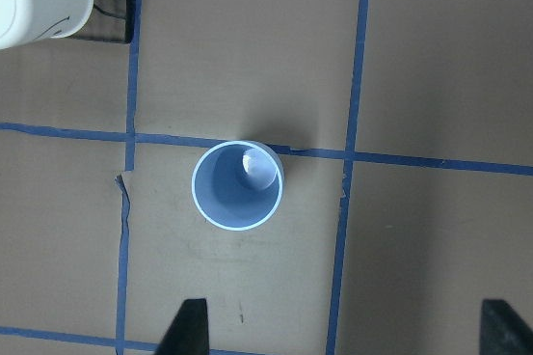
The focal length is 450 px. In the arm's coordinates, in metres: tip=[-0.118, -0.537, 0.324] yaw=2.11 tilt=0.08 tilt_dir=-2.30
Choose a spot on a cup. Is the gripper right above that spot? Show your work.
Cup: at (238, 177)
Going straight down, the gripper lands at: (327, 191)
Gap right in the picture ≈ -0.096 m
Gap up in the picture ≈ 0.018 m
Picture right, in the arm's axes = (cos(yaw), sin(yaw)) = (cos(2.11), sin(2.11)) = (-0.513, 0.858)
Picture up, in the arm's axes = (-sin(yaw), cos(yaw)) = (-0.858, -0.513)
Move = gap right × picture right + gap up × picture up = -0.096 × (-0.513, 0.858) + 0.018 × (-0.858, -0.513) = (0.034, -0.092) m
Goal = tip + move = (-0.118, -0.537) + (0.034, -0.092) = (-0.084, -0.629) m
Distance to move = √(0.034² + (-0.092)²) = 0.098 m
Lined up (within 0.02 m)? 0.098 ≥ 0.02, so no
